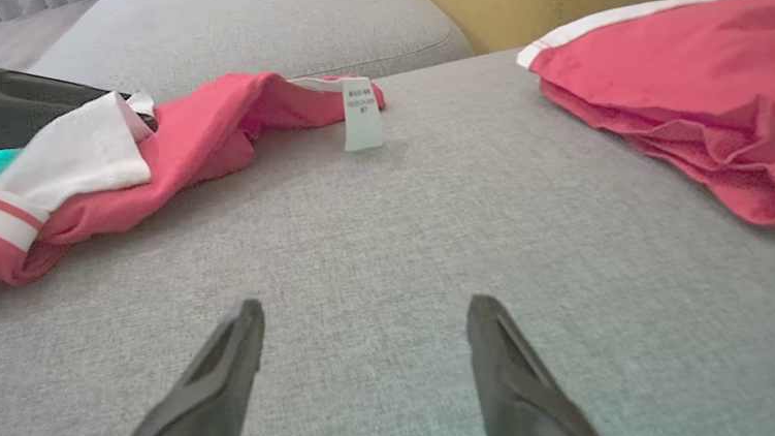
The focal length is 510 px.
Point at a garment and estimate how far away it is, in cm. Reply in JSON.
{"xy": [744, 91], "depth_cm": 18.7}
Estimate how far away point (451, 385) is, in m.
0.145
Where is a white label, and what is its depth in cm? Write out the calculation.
Location: (363, 125)
Edges: (361, 78), (364, 148)
Apparent size = sqrt((364 - 361)^2 + (148 - 78)^2) = 70 px
Actual size ≈ 3.7 cm
Distance = focal length * actual size / apparent size = 510 * 3.7 / 70 = 27.0 cm
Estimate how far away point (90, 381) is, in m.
0.161
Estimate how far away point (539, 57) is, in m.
0.262
